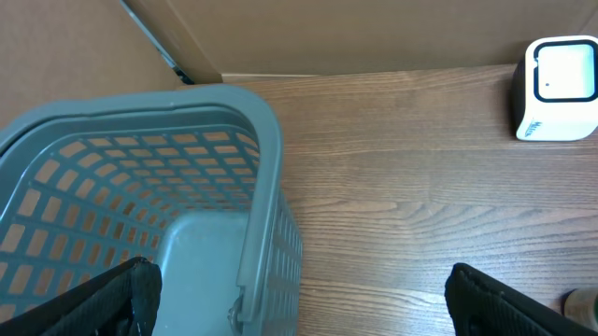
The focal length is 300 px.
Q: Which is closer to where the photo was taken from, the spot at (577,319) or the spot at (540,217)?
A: Looks like the spot at (577,319).
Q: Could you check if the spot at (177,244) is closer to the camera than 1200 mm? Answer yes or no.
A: Yes.
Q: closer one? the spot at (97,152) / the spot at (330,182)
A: The spot at (97,152), I think.
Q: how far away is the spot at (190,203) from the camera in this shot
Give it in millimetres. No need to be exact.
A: It's roughly 465 mm from the lens.
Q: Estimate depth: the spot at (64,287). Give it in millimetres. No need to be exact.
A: It's roughly 343 mm from the lens.
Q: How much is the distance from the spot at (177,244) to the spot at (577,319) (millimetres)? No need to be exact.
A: 527 mm or so.
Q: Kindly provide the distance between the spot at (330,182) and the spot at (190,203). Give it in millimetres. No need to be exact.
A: My estimate is 223 mm.
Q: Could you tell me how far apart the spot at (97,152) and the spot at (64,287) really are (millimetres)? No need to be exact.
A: Approximately 159 mm.
